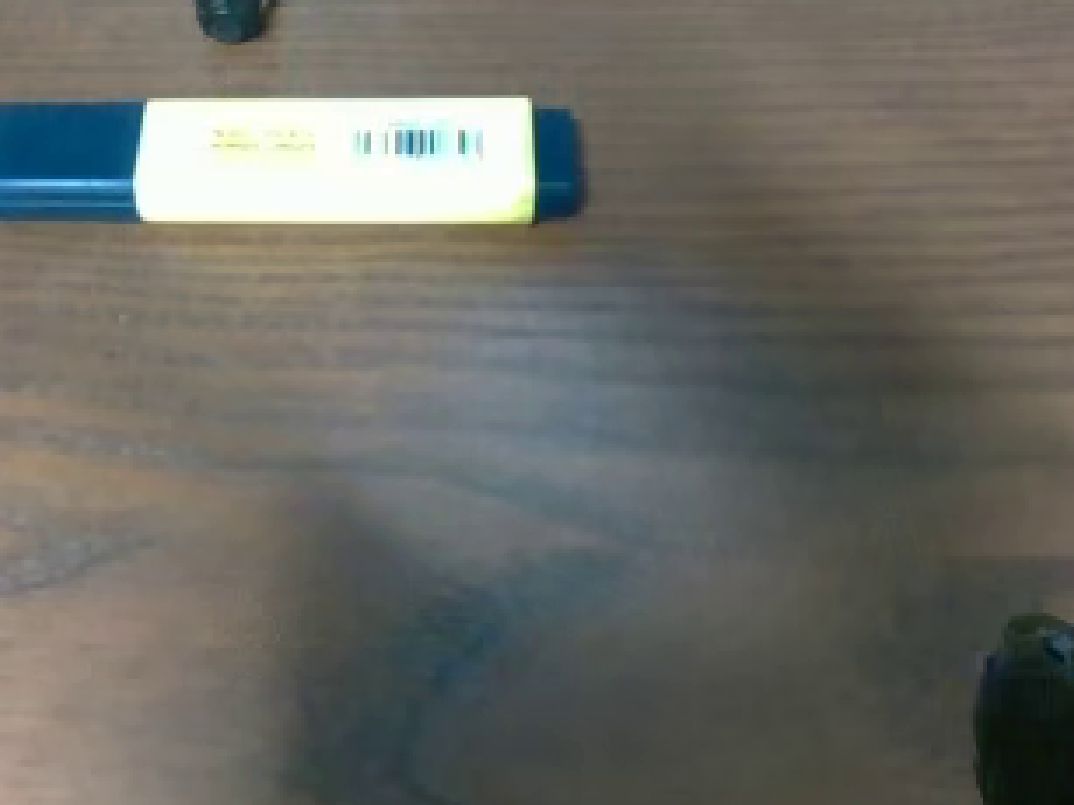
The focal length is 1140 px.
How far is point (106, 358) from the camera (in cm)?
21.1
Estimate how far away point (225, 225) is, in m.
0.23
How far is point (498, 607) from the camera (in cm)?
18.6
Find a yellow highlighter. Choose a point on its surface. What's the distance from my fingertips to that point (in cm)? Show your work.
Where the fingertips would meet: at (413, 713), depth ~ 9.5 cm
Yellow highlighter: at (141, 159), depth ~ 21.5 cm
Ahead = object depth - fingertip depth = 21.5 - 9.5 = 12.0 cm
Right of the fingertips ~ -5.2 cm
Down from the fingertips ~ -6.1 cm
Straight-line distance = sqrt(ahead**2 + right**2 + down**2) = sqrt(12.0**2 + (-5.2)**2 + (-6.1)**2) = 14.4 cm
